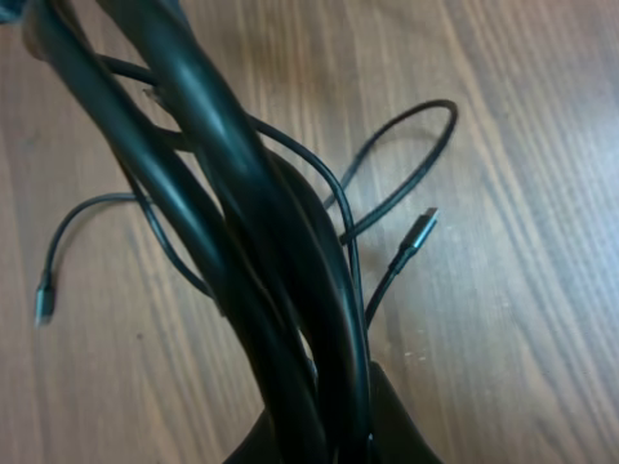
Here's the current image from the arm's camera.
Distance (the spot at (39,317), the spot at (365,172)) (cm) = 28.9
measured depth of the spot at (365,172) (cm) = 32.1
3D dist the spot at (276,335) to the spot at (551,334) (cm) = 29.2
